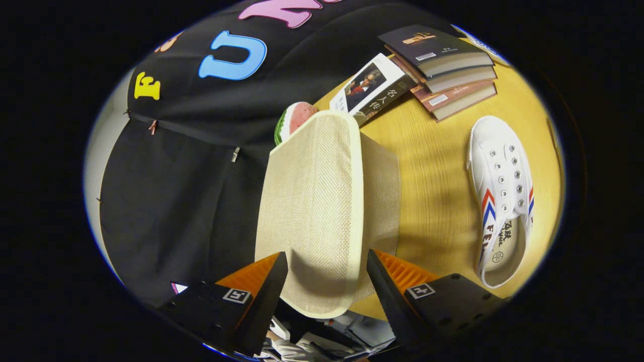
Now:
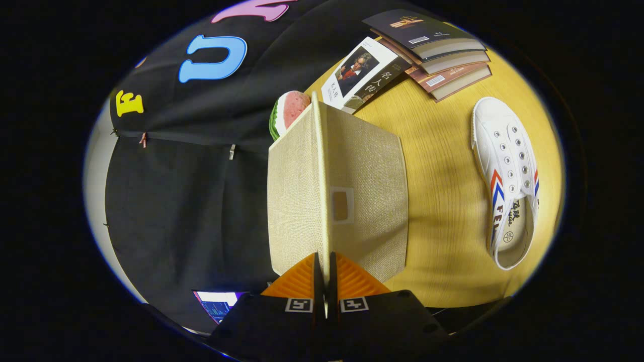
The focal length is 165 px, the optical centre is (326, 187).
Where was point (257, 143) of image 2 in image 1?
[260, 149]
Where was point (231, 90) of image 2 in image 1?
[245, 93]
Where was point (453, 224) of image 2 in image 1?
[441, 243]
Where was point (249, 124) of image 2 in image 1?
[256, 129]
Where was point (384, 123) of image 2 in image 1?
[384, 141]
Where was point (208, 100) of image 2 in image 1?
[221, 100]
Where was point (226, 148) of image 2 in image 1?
[230, 150]
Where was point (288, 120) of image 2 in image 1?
[293, 129]
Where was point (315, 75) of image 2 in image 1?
[325, 88]
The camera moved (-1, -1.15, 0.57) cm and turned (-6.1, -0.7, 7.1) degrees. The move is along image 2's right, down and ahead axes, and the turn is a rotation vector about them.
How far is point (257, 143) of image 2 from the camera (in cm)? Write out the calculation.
Same point in image 1: (260, 149)
Lens distortion: too large to triangulate
Depth by eye ≈ 104.9 cm
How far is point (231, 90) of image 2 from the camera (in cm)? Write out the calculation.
Same point in image 1: (245, 93)
Lens distortion: too large to triangulate
Depth by eye ≈ 58.6 cm
